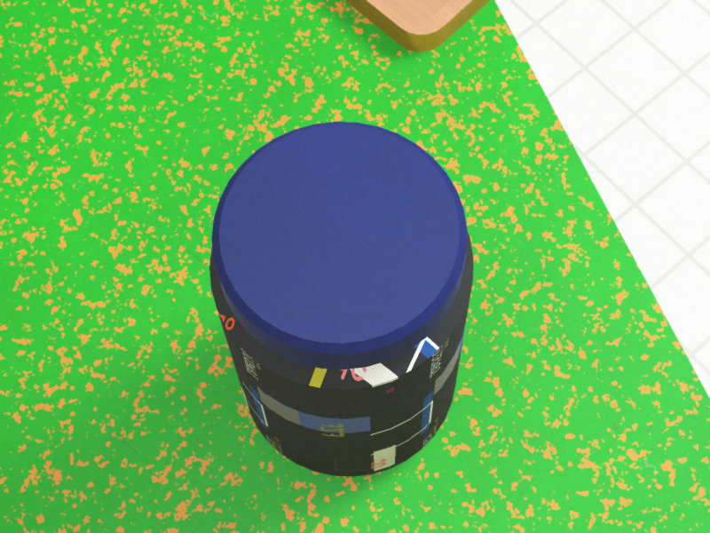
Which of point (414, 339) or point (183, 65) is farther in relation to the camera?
point (183, 65)

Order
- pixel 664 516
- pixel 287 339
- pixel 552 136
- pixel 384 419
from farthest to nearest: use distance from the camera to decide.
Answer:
pixel 552 136 > pixel 664 516 > pixel 384 419 > pixel 287 339

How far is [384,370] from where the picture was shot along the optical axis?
0.322m

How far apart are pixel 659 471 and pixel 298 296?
0.154 meters

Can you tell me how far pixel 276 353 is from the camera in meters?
0.319

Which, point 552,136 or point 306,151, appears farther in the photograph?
point 552,136

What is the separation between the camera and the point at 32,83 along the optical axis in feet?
1.526

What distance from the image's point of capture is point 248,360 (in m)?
0.332

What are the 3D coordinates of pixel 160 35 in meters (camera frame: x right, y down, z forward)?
(-0.070, -0.083, 0.472)

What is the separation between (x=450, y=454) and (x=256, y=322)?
0.399ft

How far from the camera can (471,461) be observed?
1.341ft

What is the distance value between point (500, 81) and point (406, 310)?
0.574ft

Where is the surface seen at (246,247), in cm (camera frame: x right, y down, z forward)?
(-2.6, -0.5, 31.6)

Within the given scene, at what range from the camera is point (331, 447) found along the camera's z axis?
1.220 feet

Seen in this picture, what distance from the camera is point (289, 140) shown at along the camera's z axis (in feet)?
1.073

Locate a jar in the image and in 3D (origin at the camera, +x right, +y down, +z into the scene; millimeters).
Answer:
(343, 294), at (-3, 7, 311)

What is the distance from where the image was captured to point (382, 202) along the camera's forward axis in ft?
1.050

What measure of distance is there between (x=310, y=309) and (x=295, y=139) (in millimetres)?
45
